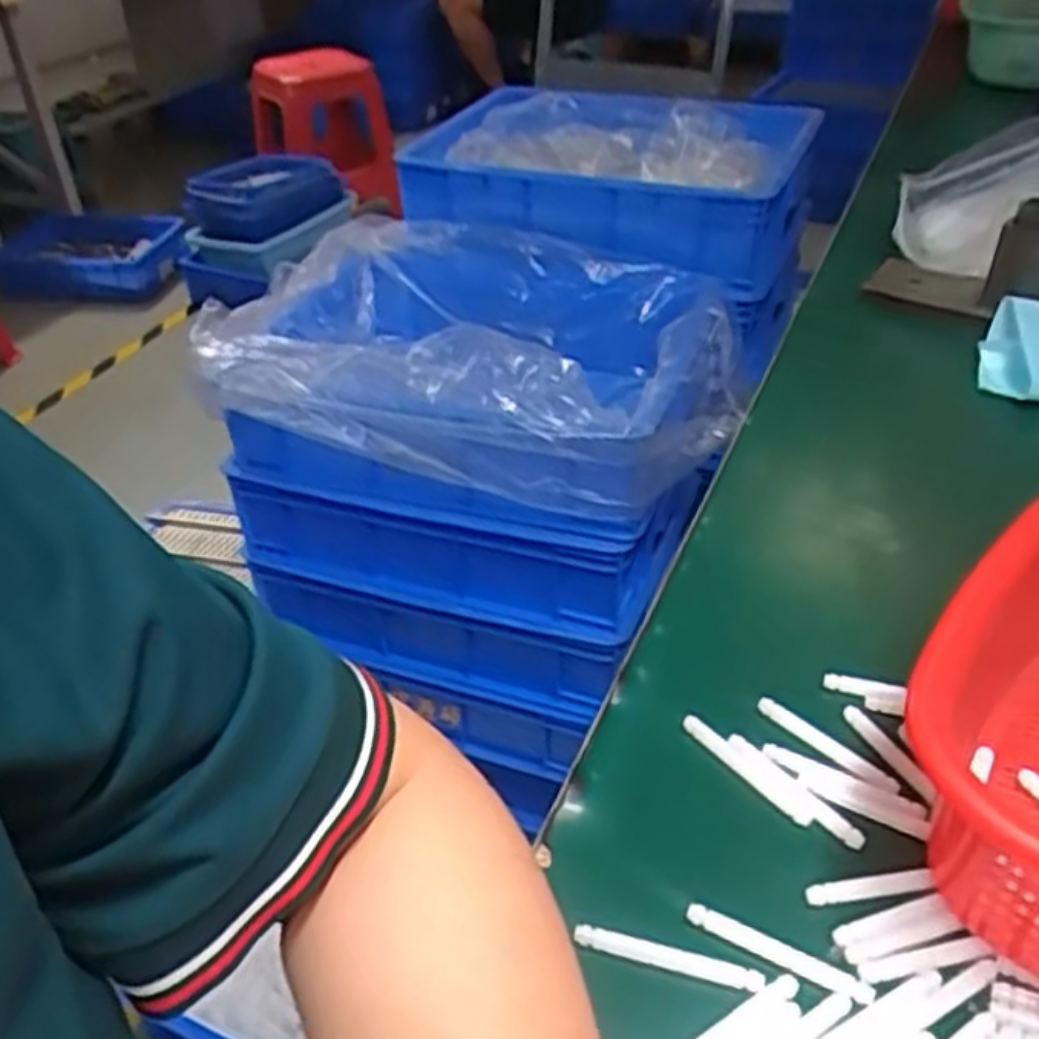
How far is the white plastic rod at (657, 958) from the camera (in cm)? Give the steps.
Endpoints: (574, 933), (765, 985)
Real size ≈ 6.2 cm
Size in pixels = √((765 − 574)² + (985 − 933)²) = 198 px
Focal length ≈ 990 px
Distance from the camera = focal length × real size / size in pixels = 990 × 6.2 / 198 = 31.0 cm
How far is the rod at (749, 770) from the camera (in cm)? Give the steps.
Endpoints: (686, 716), (813, 817)
Real size ≈ 6.0 cm
Size in pixels = √((813 − 686)² + (817 − 716)²) = 162 px
Distance from the camera = focal length × real size / size in pixels = 990 × 6.0 / 162 = 36.7 cm
